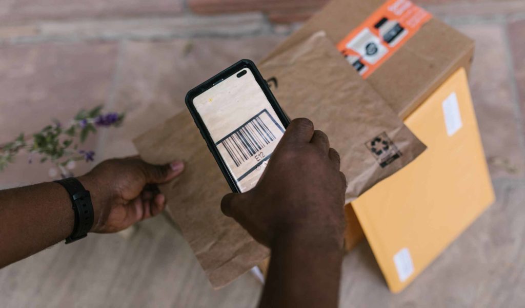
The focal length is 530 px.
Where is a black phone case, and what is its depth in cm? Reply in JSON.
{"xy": [205, 130], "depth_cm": 57.9}
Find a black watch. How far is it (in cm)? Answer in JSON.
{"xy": [79, 208], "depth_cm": 60.2}
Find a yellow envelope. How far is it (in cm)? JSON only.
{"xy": [429, 188], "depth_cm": 71.7}
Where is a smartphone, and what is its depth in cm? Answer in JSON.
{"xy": [238, 122], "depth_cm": 57.8}
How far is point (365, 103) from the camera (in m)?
0.63
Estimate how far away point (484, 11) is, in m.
0.96
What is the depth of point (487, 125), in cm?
87.9
